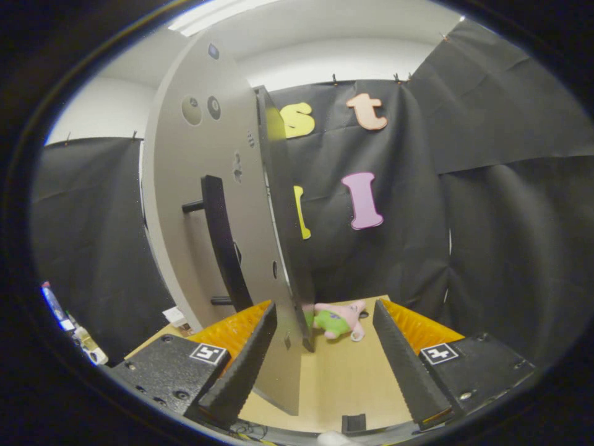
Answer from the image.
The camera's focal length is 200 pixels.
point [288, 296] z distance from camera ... 51.5 cm
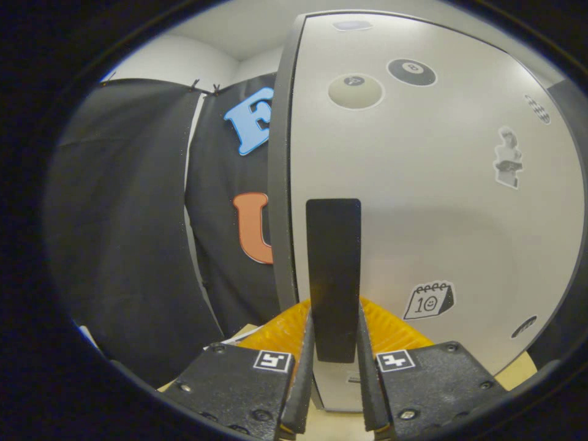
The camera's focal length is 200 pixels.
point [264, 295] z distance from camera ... 73.9 cm
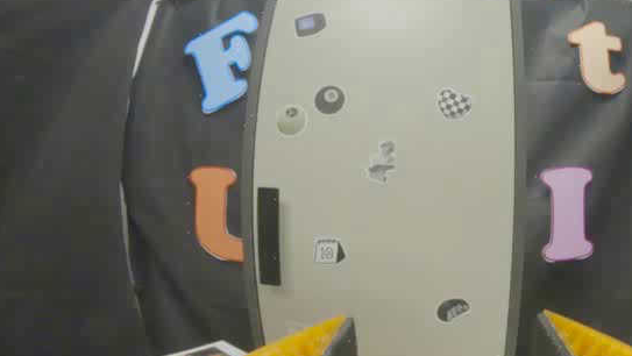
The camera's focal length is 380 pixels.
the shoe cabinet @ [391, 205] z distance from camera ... 50.0 cm
